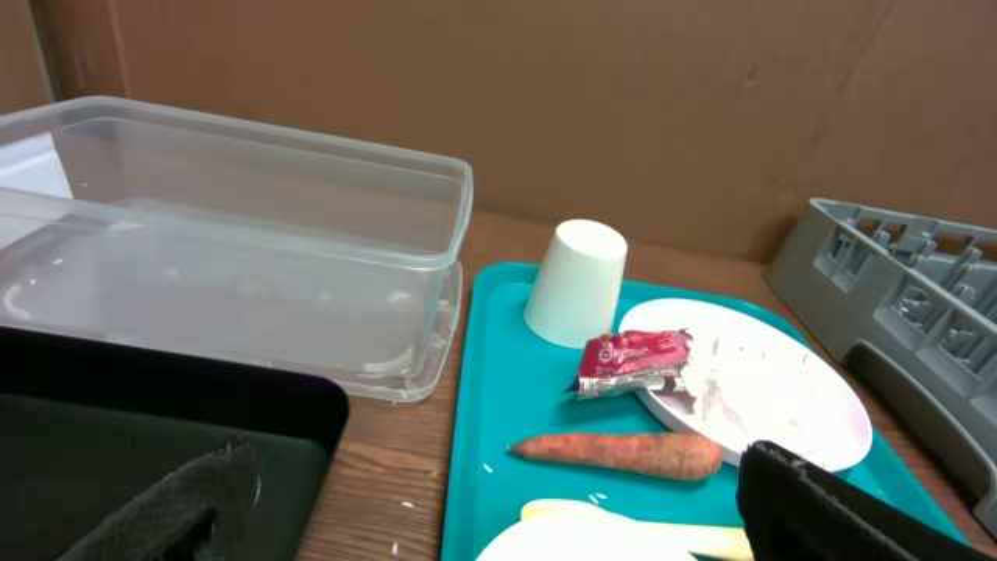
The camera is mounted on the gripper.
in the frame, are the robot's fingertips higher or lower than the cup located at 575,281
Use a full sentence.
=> The robot's fingertips are lower in the frame.
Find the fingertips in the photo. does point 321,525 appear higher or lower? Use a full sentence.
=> Point 321,525 is lower in the photo.
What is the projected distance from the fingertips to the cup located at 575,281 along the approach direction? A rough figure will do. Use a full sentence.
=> Looking down the gripper's axis, the fingertips are behind the cup located at 575,281 by 27 cm.
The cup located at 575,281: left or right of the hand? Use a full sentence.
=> Relative to the gripper, the cup located at 575,281 is on the right.
